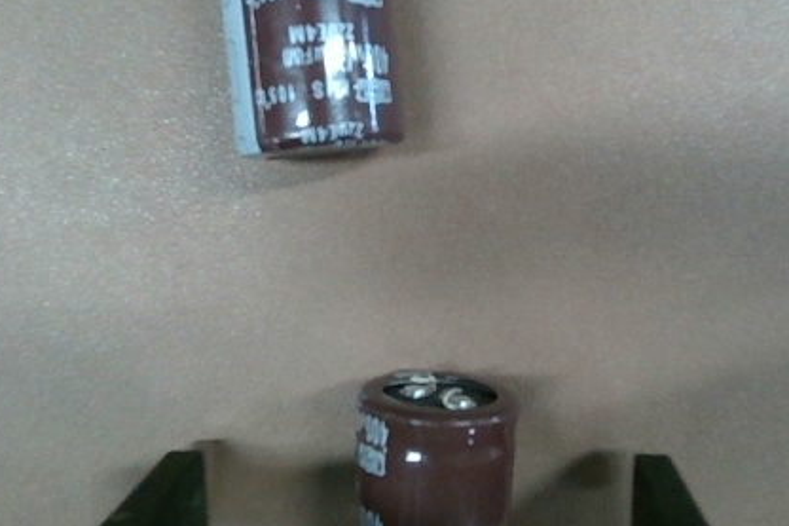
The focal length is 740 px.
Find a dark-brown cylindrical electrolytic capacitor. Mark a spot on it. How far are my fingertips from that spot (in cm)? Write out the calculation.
Where the fingertips would meet: pixel (418, 495), depth ≈ 16.4 cm
Dark-brown cylindrical electrolytic capacitor: pixel (435, 432), depth ≈ 12.4 cm
Ahead = object depth − fingertip depth = 12.4 − 16.4 = -4.0 cm
Right of the fingertips ≈ 0.5 cm
Down from the fingertips ≈ -2.6 cm
Straight-line distance = √(ahead² + right² + down²) = √((-4.0)² + 0.5² + (-2.6)²) = 4.8 cm
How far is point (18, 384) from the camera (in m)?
0.147
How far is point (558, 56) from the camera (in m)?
0.149
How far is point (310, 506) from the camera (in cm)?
15.1
